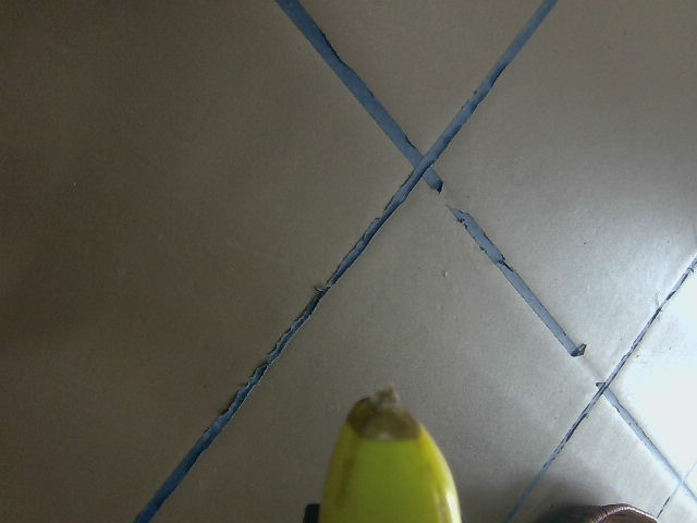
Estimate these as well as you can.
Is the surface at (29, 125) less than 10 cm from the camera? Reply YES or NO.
NO
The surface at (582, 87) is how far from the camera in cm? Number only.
40.5
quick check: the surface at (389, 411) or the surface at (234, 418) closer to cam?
surface at (389, 411)
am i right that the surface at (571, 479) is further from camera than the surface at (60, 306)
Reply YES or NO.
YES
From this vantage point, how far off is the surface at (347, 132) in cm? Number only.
31.4
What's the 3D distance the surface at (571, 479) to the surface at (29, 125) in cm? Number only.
65.5
